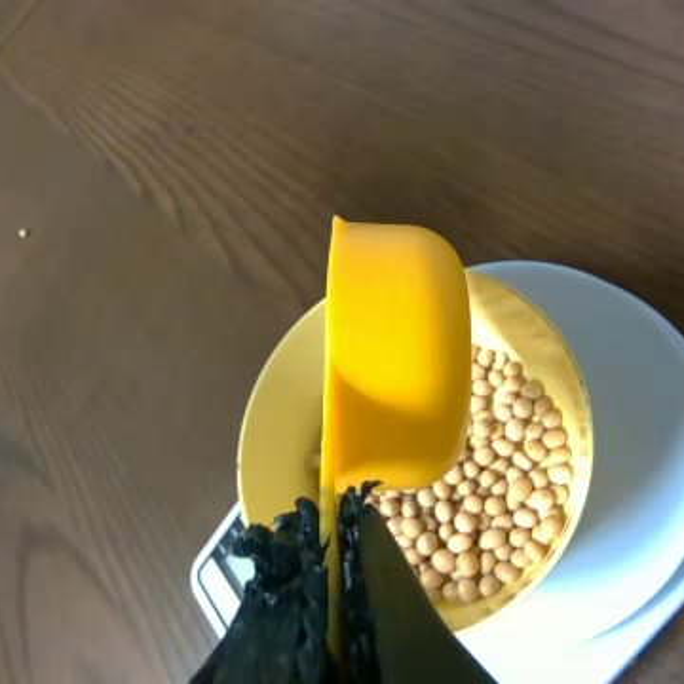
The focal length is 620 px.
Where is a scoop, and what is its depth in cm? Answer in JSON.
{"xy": [398, 329], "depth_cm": 13.1}
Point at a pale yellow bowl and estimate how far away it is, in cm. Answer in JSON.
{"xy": [512, 325], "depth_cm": 20.4}
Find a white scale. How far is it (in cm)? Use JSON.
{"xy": [629, 572], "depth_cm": 18.6}
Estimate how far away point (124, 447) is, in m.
0.375
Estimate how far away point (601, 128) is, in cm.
28.8
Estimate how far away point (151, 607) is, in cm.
32.1
